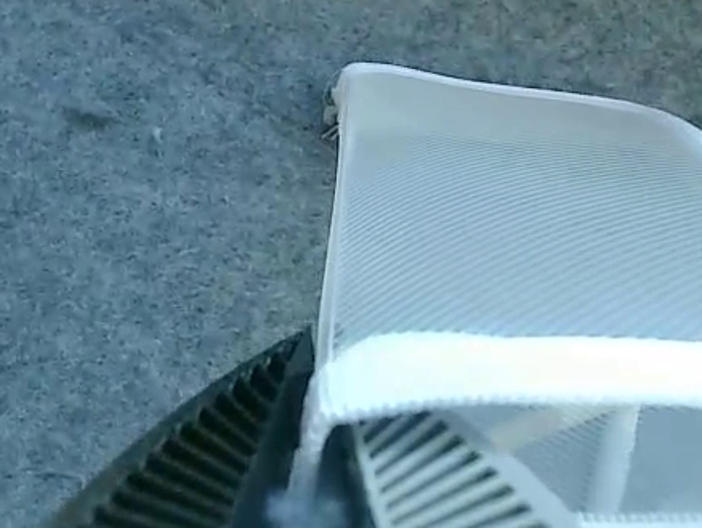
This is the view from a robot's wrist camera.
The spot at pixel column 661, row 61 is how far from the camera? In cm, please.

About 30.8 centimeters.

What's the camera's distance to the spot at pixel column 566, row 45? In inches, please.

It's 12.0 inches away.

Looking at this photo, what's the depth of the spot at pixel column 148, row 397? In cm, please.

Approximately 26.1 centimeters.

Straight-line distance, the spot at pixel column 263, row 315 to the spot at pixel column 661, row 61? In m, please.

approx 0.198 meters

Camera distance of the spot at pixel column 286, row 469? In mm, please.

I'd say 109 millimeters.

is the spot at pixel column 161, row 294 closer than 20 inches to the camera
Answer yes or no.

yes

